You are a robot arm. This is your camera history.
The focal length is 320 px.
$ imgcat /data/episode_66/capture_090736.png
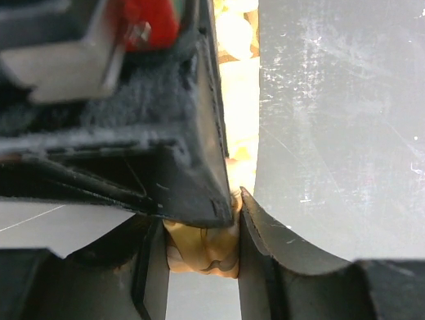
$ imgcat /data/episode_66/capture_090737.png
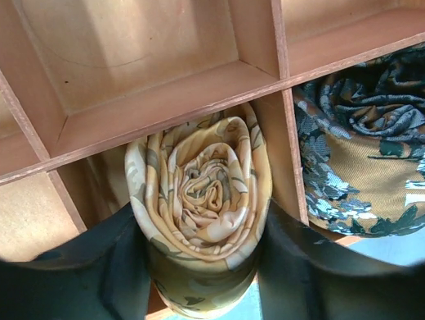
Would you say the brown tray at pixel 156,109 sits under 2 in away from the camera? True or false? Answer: False.
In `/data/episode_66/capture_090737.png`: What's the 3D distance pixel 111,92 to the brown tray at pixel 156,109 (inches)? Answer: Best guess: 1.3 in.
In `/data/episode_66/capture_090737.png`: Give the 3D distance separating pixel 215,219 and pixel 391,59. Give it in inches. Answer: 3.9 in or so.
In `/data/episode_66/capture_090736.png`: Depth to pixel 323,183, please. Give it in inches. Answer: The depth is 6.1 in.
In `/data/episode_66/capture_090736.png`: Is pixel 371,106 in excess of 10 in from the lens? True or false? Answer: False.
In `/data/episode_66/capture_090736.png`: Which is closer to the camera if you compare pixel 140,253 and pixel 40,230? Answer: Pixel 140,253 is nearer.
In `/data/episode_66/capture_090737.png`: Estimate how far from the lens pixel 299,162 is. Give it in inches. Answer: Estimated at 5.0 in.
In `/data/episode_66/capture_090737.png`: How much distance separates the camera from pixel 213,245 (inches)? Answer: Pixel 213,245 sits about 4.2 in away.
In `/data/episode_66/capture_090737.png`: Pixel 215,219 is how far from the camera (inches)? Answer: Estimated at 4.4 in.
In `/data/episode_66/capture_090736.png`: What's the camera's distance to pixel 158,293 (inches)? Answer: I'd say 4.2 in.
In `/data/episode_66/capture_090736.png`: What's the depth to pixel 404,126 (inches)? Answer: I'd say 5.8 in.
